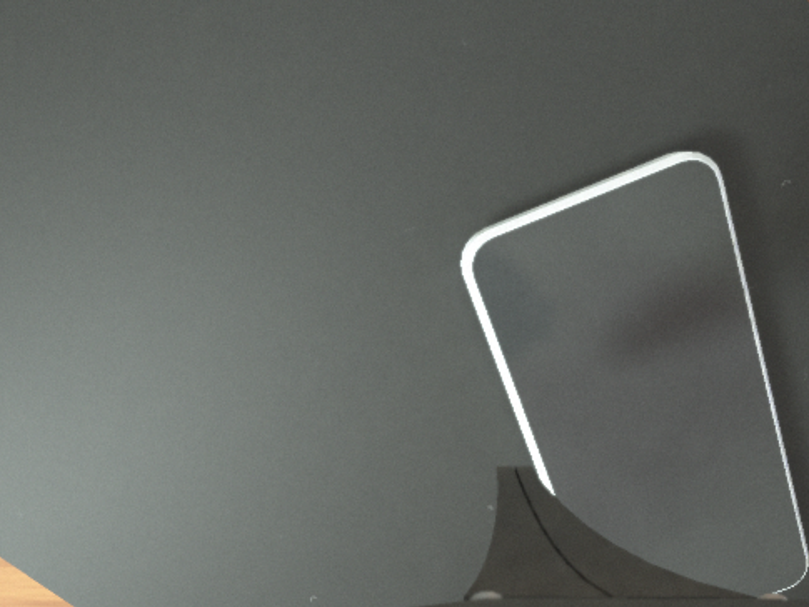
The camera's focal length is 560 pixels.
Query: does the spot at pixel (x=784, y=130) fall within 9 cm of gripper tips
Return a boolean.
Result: false
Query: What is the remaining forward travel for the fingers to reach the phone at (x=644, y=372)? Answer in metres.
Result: 0.032 m
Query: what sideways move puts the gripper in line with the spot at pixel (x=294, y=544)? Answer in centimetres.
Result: 6.3 cm to the left
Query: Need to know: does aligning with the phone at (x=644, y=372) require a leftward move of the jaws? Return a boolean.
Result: false
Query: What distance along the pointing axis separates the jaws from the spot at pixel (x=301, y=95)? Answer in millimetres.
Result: 36 mm
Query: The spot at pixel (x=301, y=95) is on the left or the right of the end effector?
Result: left
